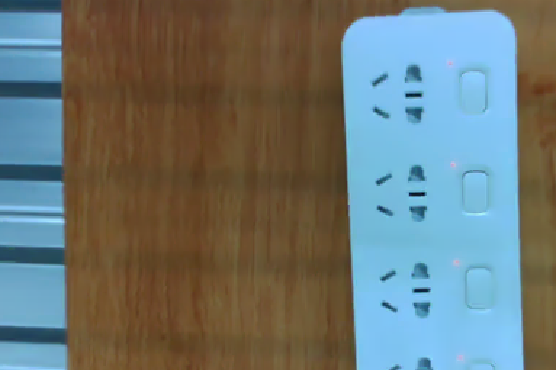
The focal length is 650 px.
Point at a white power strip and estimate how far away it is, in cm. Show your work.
Location: (428, 63)
Endpoints: (351, 224), (518, 220)
Apparent size = sqrt((518 - 351)**2 + (224 - 220)**2) = 167 px
Real size ~ 7.2 cm
Distance from the camera = focal length * real size / apparent size = 650 * 7.2 / 167 = 28.0 cm
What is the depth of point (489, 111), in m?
0.28
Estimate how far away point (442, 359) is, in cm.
28.6
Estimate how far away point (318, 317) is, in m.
0.32
